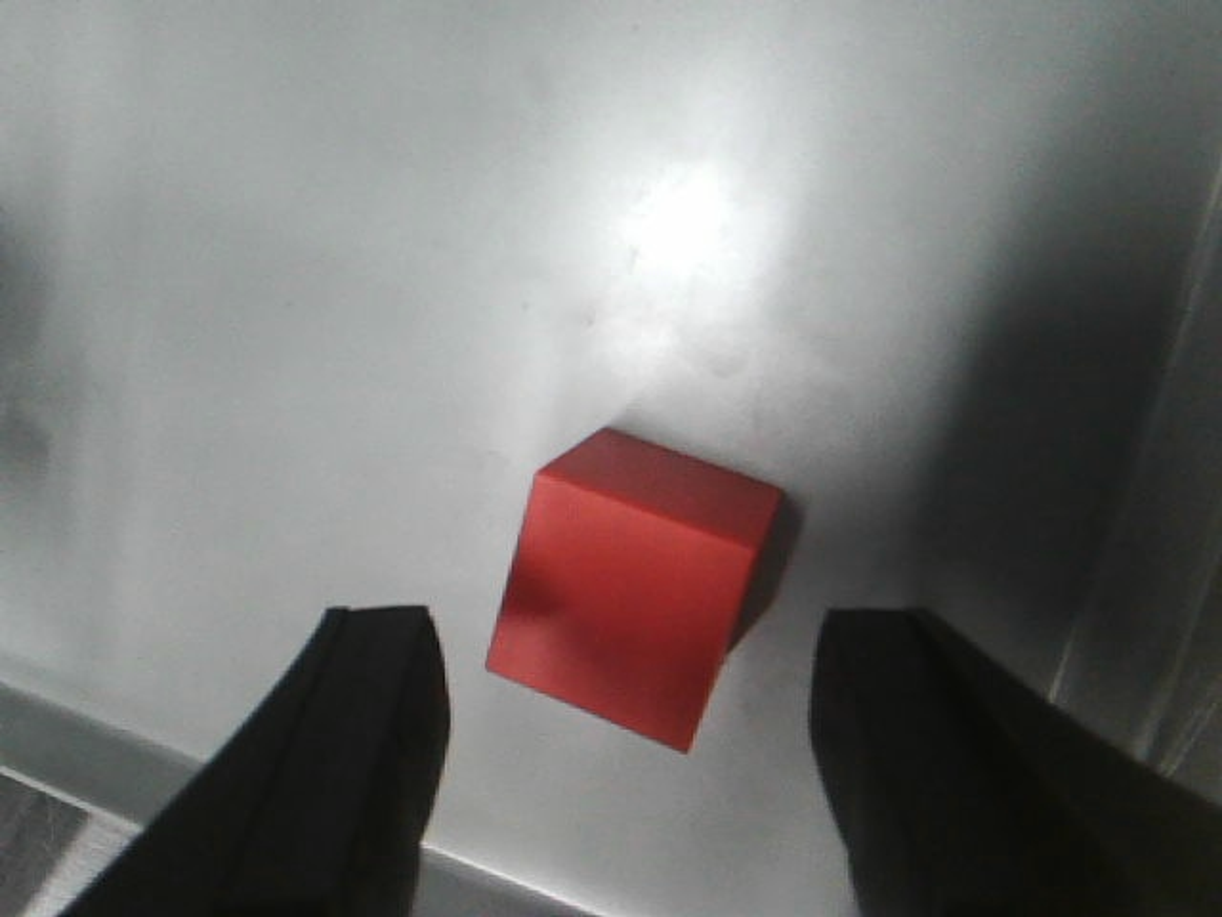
For a two-finger grasp, how wide is the red cube at [642, 535]? Use a full sentence.
The physical width of the red cube at [642, 535] comes out to 3.5 cm.
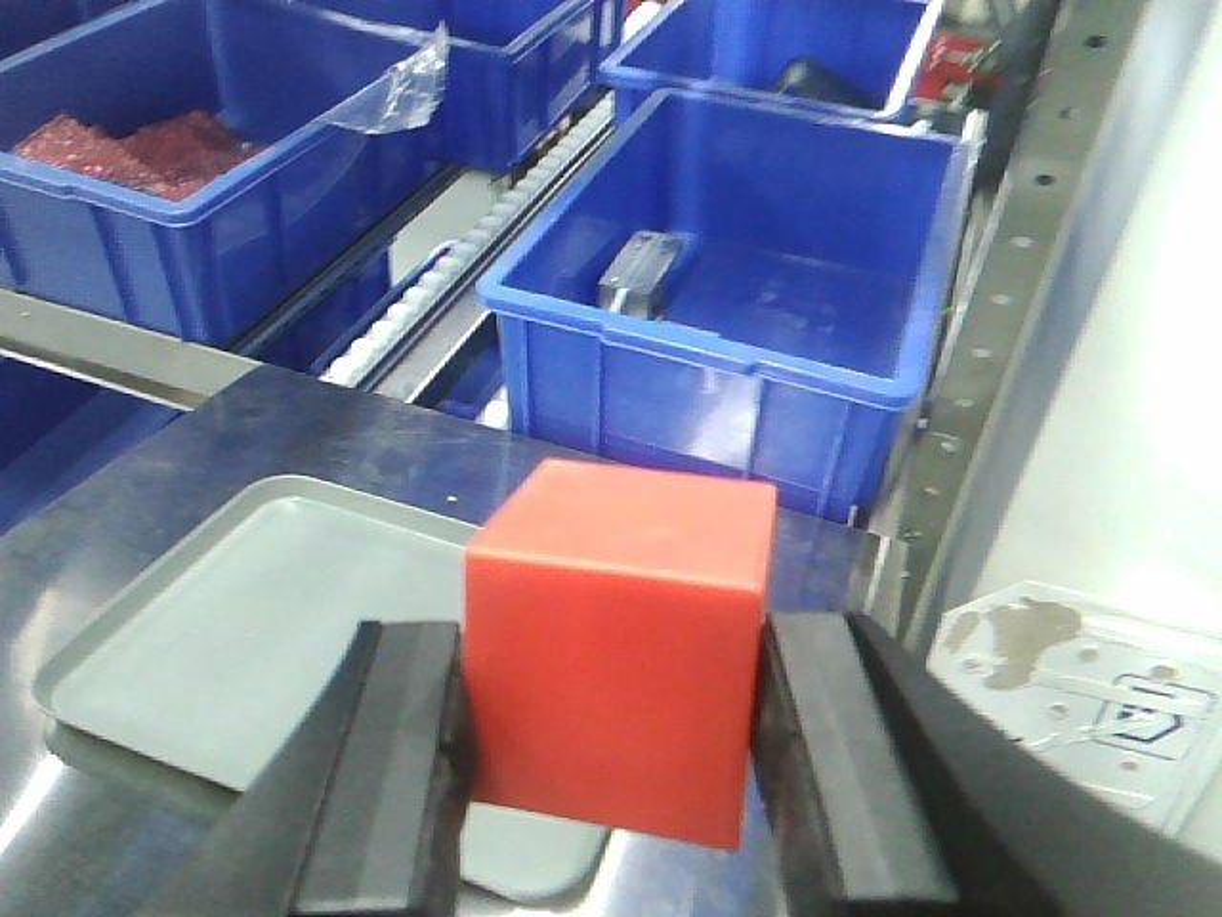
For a two-finger grasp, how wide is the small matte red cube at [617, 581]? Use a full sentence.
The physical width of the small matte red cube at [617, 581] comes out to 3.3 cm.
